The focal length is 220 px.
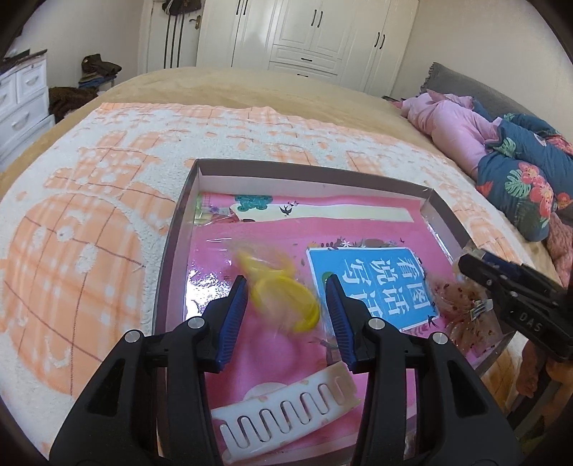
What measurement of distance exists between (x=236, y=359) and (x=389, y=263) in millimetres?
153

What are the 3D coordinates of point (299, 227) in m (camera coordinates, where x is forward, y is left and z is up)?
(0.198, -0.012, 0.001)

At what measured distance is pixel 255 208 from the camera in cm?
20.4

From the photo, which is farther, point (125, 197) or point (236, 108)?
point (236, 108)

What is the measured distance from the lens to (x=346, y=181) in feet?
0.748

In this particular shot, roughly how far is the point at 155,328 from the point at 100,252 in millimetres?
102

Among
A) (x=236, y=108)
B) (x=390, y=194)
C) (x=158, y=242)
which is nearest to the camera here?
(x=158, y=242)

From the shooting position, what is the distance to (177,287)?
12.1 cm

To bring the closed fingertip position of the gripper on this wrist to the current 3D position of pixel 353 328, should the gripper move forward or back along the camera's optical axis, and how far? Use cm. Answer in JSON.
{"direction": "back", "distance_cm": 5.7}

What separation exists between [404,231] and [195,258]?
0.219m

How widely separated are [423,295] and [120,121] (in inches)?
21.32

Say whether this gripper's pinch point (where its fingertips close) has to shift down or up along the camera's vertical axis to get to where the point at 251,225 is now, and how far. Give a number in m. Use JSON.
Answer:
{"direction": "up", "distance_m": 0.037}

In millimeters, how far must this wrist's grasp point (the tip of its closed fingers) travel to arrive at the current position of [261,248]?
45

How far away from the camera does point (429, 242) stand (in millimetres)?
231

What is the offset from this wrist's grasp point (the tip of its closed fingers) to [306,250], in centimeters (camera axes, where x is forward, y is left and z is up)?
(4.9, -1.7, 1.6)

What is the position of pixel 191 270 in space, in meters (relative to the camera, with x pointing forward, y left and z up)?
(0.146, 0.067, -0.030)

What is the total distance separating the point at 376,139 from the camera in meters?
0.458

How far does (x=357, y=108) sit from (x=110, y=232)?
2.823 feet

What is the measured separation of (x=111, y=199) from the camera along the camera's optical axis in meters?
0.169

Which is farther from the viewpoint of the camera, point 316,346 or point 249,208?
point 249,208

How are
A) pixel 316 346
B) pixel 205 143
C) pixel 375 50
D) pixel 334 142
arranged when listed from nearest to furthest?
1. pixel 316 346
2. pixel 205 143
3. pixel 334 142
4. pixel 375 50

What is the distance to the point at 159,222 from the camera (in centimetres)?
16.8

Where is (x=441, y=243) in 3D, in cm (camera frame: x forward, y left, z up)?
(23.4, -20.2, -2.0)

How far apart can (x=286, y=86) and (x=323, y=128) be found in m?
0.512

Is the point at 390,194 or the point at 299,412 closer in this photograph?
the point at 299,412

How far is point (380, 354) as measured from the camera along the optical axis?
0.192 ft

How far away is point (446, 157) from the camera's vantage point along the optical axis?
0.615m
